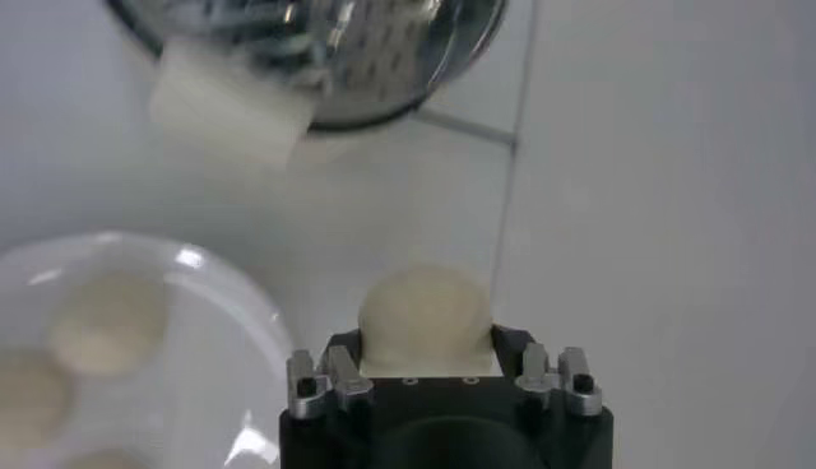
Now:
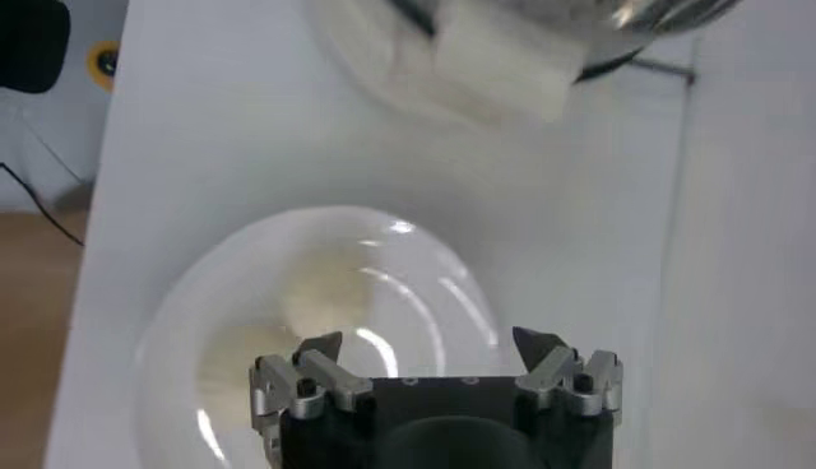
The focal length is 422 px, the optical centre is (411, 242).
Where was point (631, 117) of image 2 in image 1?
[457, 172]
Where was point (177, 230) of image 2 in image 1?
out of view
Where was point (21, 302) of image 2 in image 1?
out of view
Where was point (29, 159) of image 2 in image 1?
out of view
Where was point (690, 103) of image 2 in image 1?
[515, 163]
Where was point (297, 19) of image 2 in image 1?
[108, 50]
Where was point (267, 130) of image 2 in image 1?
[59, 153]
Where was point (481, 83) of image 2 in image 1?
[197, 122]
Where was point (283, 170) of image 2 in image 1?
[74, 193]
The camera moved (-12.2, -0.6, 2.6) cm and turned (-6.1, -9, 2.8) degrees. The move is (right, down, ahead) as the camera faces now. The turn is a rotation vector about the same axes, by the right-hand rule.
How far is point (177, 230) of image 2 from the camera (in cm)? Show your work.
Match in image 1: out of view, so can't triangulate
Depth by eye ≈ 34.1 cm
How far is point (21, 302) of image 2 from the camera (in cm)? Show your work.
Match in image 1: out of view, so can't triangulate
Depth by eye ≈ 93.6 cm
